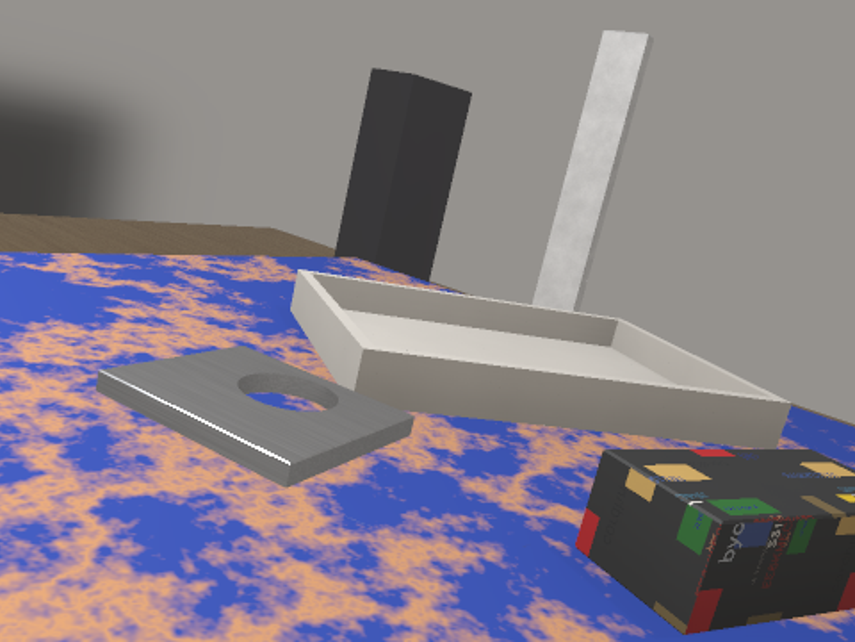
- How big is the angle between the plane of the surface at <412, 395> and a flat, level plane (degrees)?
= 90
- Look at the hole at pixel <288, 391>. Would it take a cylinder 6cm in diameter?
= No.
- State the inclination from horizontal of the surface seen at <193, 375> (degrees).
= 0
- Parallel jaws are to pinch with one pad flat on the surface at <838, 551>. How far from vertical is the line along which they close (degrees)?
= 90
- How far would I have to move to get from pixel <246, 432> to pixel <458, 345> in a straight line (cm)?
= 22
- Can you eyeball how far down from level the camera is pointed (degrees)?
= 12
